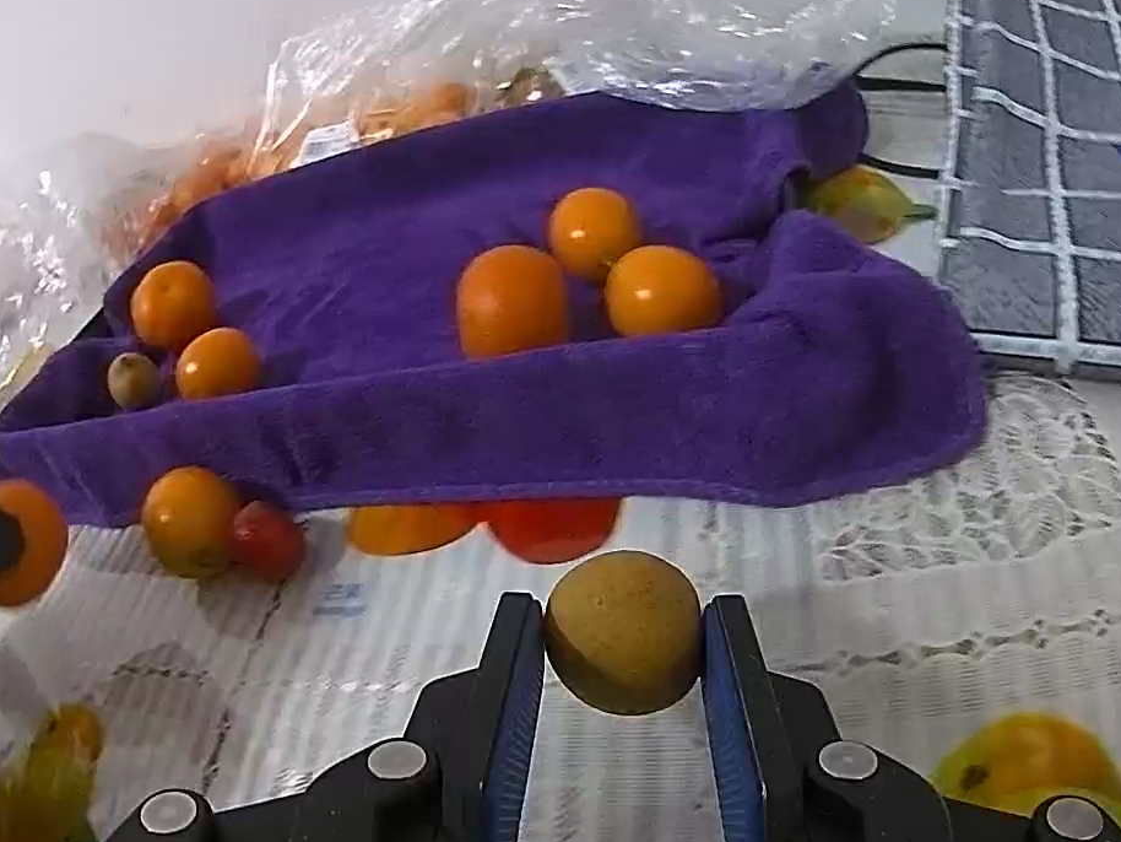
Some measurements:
### If the large orange near (508, 290) were moved to exactly where the yellow-brown round fruit near (623, 616) is, would it look smaller in the photo?
no

### To drag a selection box from the center of the yellow-brown round fruit near (623, 616) to the center of the large orange near (508, 290) in top-origin pixel coordinates, would the y displacement be positive or negative?
negative

